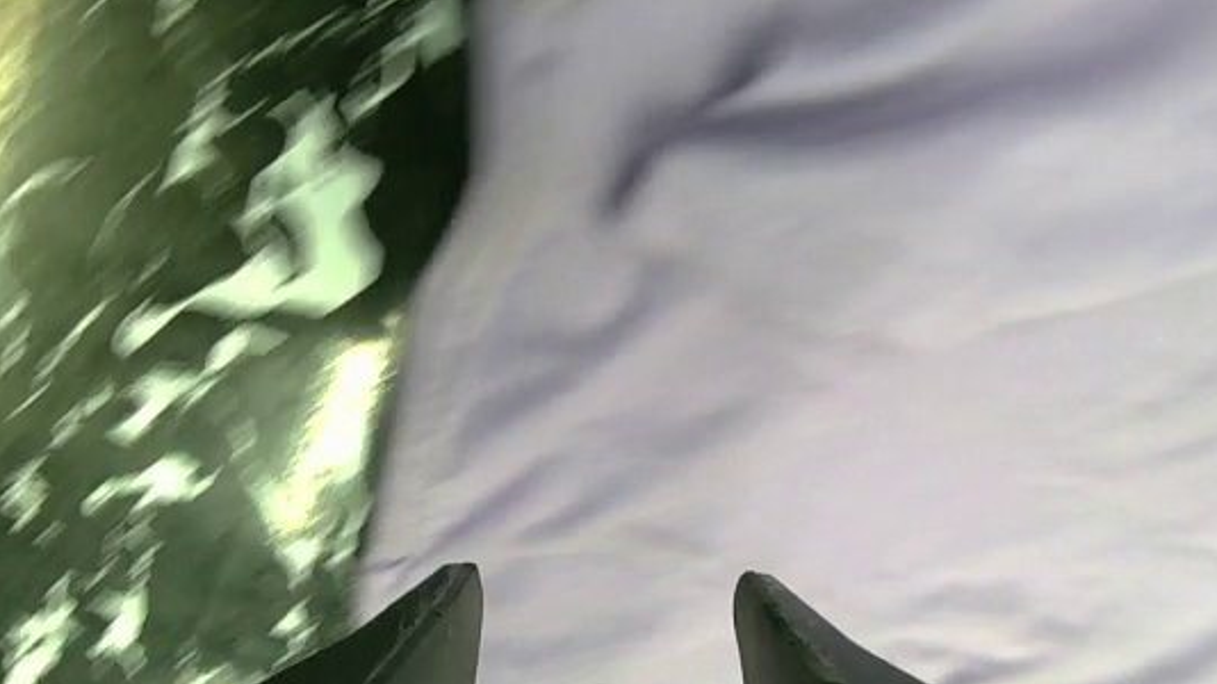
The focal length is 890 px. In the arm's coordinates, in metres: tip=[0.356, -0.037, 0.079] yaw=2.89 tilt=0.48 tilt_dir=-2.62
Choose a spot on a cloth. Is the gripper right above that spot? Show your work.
Cloth: pixel (892, 261)
Where the gripper would land: (505, 409)
Offset right in the picture ≈ 0.100 m
Offset up in the picture ≈ 0.027 m
Picture right, in the arm's axes = (cos(yaw), sin(yaw)) = (cos(2.89), sin(2.89)) = (-0.969, 0.249)
Picture up, in the arm's axes = (-sin(yaw), cos(yaw)) = (-0.249, -0.969)
Move = offset right × picture right + offset up × picture up = 0.100 × (-0.969, 0.249) + 0.027 × (-0.249, -0.969) = (-0.104, -0.001) m
Goal = tip + move = (0.356, -0.037) + (-0.104, -0.001) = (0.252, -0.038) m
Length of the move = √((-0.104)² + (-0.001)²) = 0.104 m
Lined up (within 0.02 m)? 0.104 ≥ 0.02, so no
